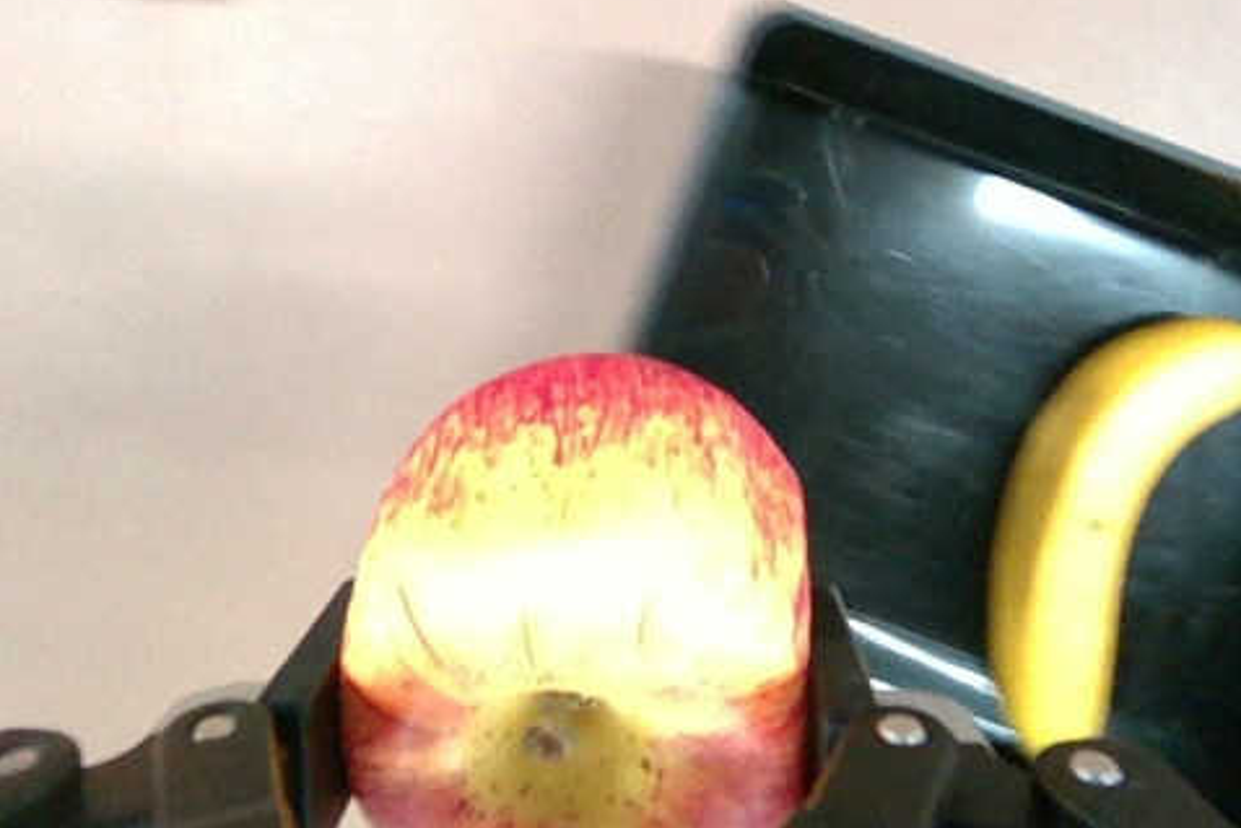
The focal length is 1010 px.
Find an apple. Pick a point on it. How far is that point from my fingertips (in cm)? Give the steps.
Where the fingertips would meet: at (586, 661), depth: about 16.4 cm
Apple: at (575, 647), depth: about 12.4 cm
Ahead = object depth - fingertip depth = 12.4 - 16.4 = -4.0 cm
Right of the fingertips: about 0.1 cm
Down from the fingertips: about -1.7 cm
Distance = sqrt(ahead^2 + right^2 + down^2) = sqrt((-4.0)^2 + 0.1^2 + (-1.7)^2) = 4.3 cm
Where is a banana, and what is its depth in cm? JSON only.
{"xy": [1174, 375], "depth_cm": 35.9}
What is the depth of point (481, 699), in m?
0.127
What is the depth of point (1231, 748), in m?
0.405
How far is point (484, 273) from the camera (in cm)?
41.0
